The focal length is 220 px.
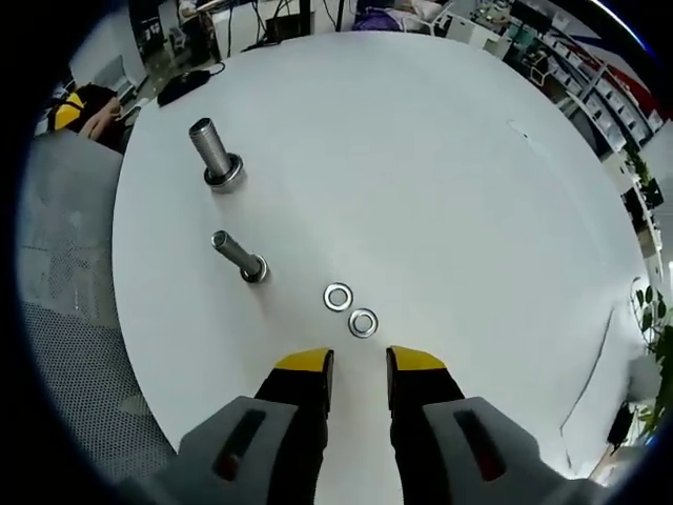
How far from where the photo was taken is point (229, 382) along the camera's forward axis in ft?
0.38

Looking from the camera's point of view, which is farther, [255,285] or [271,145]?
[271,145]

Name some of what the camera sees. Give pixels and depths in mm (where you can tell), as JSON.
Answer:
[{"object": "thicker stud", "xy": [213, 153], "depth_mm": 131}, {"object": "grey mesh chair", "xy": [63, 263]}, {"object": "white table", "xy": [473, 190], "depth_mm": 184}, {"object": "small threaded stud", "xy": [240, 258], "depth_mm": 111}]

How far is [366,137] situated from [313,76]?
6.29 inches

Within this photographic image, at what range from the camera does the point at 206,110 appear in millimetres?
210

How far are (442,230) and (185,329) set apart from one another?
21.4 cm

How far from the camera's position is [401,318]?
0.464ft

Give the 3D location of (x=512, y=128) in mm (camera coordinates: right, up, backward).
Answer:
(261, 198, -243)

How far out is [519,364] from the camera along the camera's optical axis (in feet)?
0.43

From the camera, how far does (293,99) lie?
21.5cm

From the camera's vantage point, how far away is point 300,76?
23.9 cm

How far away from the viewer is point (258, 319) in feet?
0.44

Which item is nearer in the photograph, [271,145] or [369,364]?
[369,364]

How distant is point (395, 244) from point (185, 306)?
167 mm

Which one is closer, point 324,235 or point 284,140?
point 324,235

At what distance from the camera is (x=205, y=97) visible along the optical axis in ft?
0.74

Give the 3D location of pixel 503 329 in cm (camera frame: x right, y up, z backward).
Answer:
(12.5, -6.3, -14.2)

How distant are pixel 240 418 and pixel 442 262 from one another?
156mm
